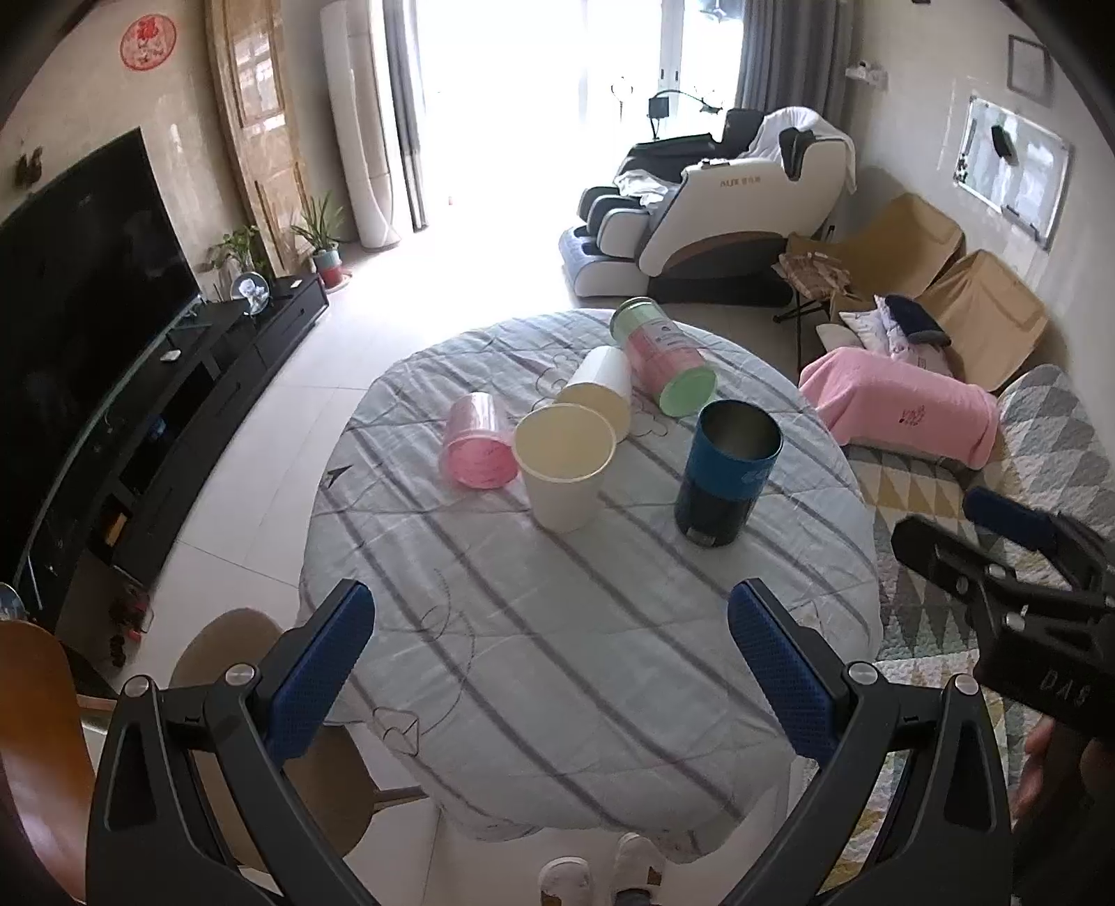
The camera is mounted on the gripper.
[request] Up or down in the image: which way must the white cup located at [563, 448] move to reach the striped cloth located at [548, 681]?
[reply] down
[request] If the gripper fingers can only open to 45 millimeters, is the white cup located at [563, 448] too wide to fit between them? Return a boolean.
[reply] true
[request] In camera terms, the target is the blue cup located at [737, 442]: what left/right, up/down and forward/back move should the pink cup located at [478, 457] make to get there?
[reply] right: 206 millimeters, up: 12 millimeters, back: 46 millimeters
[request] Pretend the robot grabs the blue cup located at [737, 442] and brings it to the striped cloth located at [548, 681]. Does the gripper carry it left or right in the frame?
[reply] left
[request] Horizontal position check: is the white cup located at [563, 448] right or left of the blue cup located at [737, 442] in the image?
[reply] left
